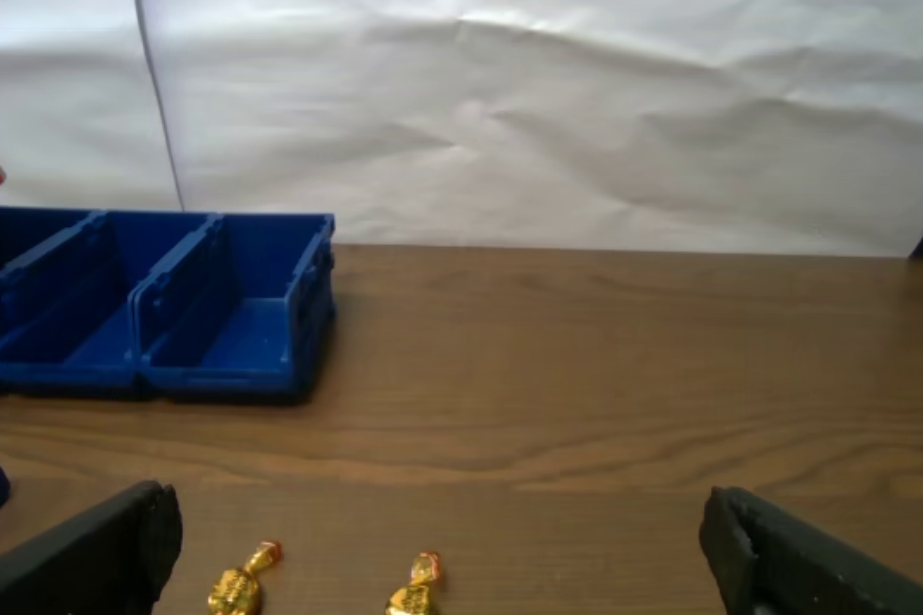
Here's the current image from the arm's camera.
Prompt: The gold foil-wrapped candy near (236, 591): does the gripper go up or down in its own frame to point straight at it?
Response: down

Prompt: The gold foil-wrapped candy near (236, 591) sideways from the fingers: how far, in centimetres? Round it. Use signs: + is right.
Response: -10

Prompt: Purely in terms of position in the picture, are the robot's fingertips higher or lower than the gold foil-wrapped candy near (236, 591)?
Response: Higher.

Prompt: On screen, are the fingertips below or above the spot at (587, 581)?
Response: Above.

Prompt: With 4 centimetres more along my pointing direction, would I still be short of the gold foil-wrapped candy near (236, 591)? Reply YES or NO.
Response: YES.

